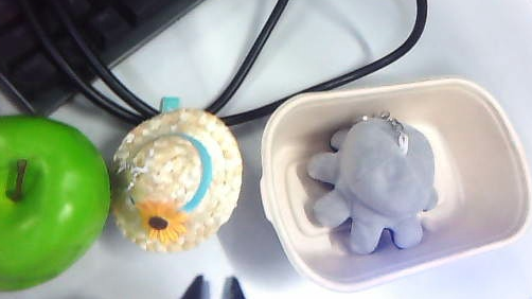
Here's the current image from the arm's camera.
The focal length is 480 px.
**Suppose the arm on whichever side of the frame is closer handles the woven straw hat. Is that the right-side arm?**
no

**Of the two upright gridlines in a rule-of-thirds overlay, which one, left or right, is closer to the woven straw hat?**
left

